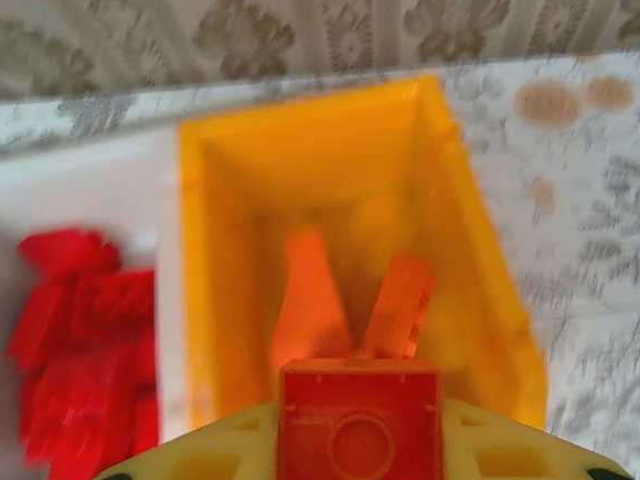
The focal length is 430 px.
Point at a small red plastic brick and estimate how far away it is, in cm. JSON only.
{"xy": [65, 253], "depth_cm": 22.4}
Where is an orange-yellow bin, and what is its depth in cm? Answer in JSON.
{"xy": [366, 164], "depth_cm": 22.6}
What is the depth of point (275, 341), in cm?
19.7
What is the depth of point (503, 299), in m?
0.154
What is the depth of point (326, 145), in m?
0.206
